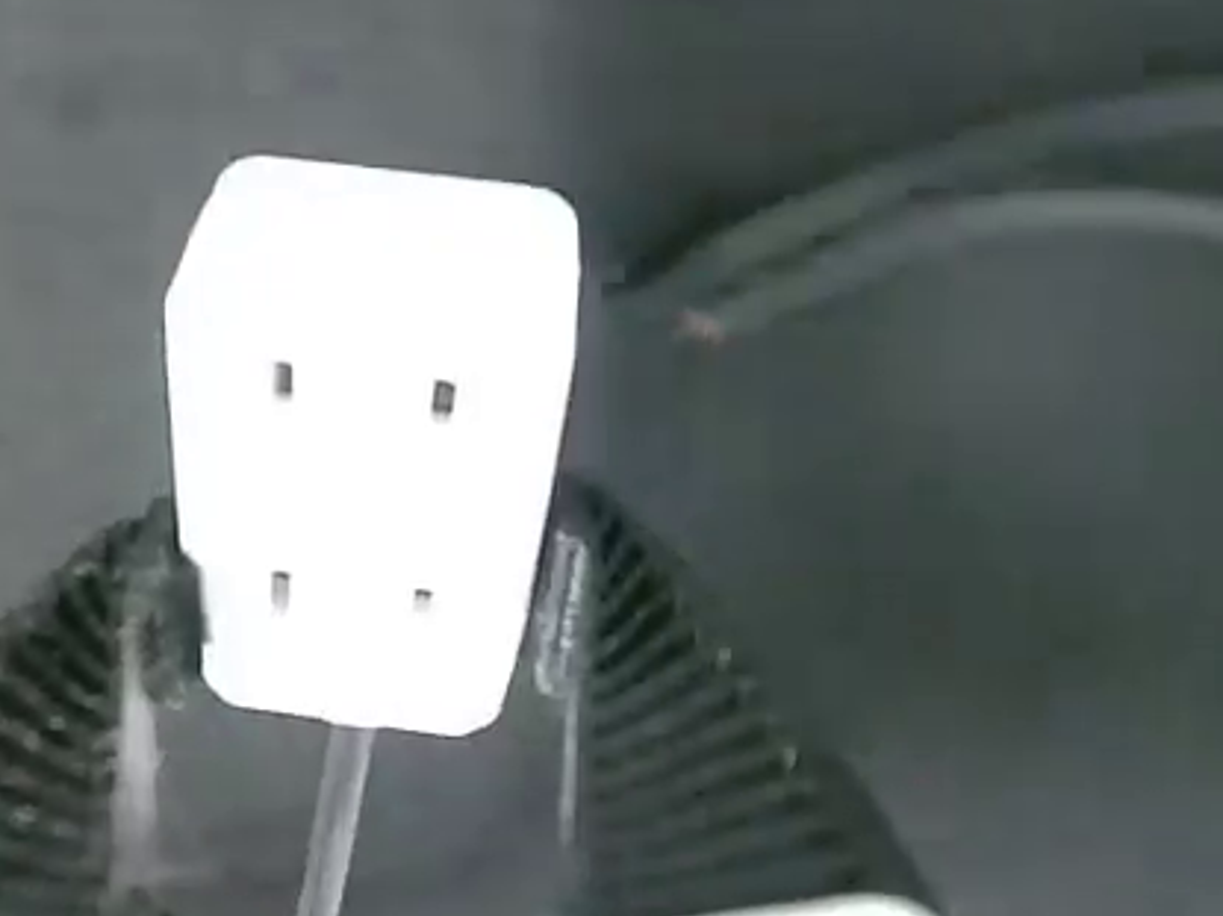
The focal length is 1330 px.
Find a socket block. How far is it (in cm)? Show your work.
Location: (369, 410)
Endpoints: (169, 425), (553, 468)
Apparent size = sqrt((553 - 169)**2 + (468 - 425)**2) = 386 px
True size ~ 3.3 cm
Distance = focal length * true size / apparent size = 1330 * 3.3 / 386 = 11.4 cm
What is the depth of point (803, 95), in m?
0.15
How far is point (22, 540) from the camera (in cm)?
19.5
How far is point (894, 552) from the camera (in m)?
0.18
